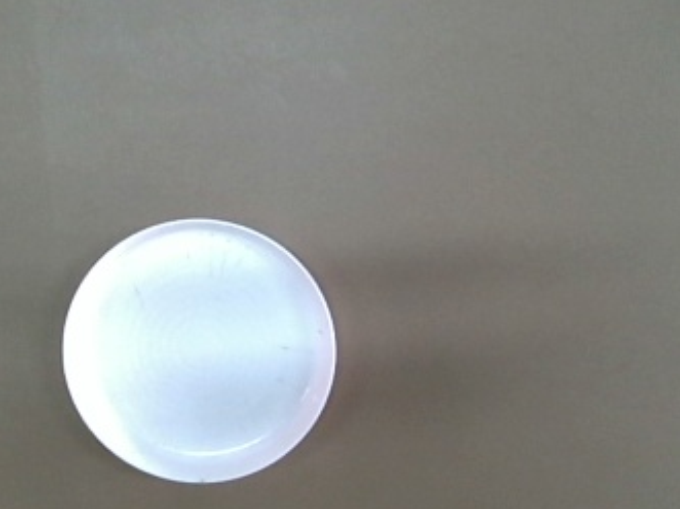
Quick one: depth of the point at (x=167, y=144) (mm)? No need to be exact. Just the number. 530
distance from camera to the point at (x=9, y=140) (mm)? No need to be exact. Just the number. 519
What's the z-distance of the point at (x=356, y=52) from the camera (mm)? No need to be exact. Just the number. 534
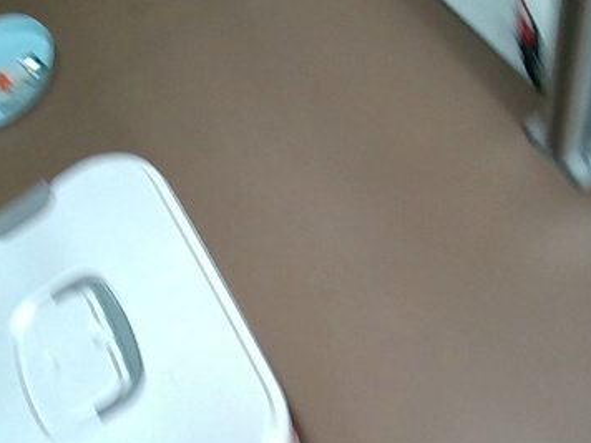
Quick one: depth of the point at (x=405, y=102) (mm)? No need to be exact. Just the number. 695
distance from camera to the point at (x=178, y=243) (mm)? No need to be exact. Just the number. 496
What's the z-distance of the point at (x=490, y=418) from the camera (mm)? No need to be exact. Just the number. 514
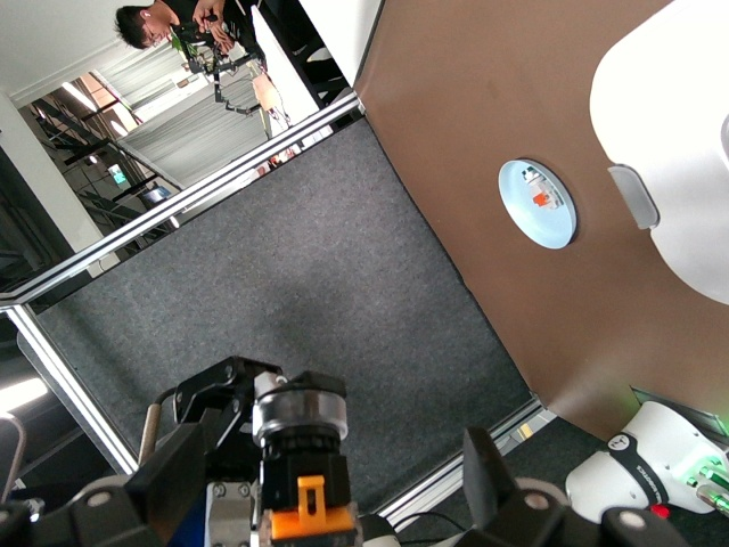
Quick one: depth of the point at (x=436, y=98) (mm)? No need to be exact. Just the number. 931
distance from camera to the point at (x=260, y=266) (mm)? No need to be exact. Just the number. 1413
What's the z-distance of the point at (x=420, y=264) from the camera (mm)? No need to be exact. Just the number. 1469
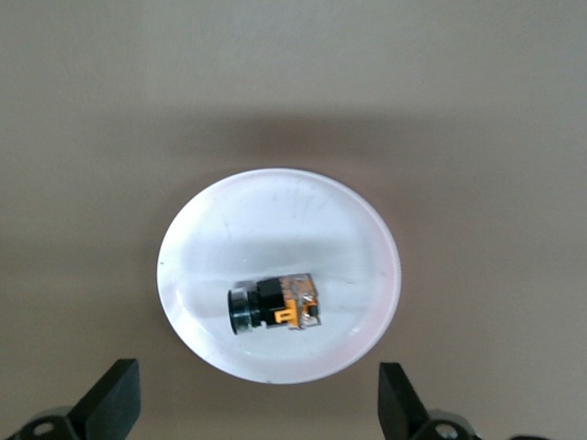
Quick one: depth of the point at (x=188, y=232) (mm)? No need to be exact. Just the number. 311
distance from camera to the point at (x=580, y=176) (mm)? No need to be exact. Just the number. 303
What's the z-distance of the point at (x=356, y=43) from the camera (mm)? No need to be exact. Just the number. 274
